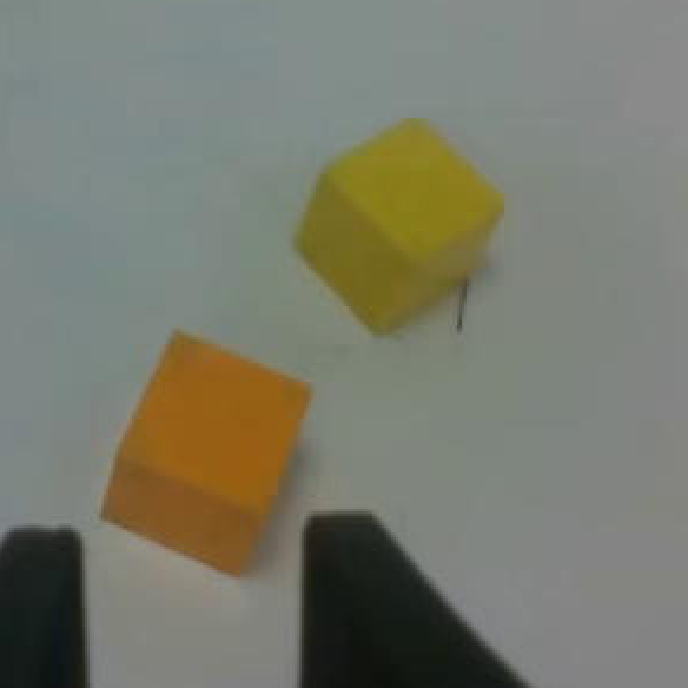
Question: 3 cm of clearance, enough for the yellow cube located at x=399, y=225? True or false?
Answer: false

Question: check: width of the orange cube located at x=210, y=451 < 8.6 cm? True or false?
Answer: true

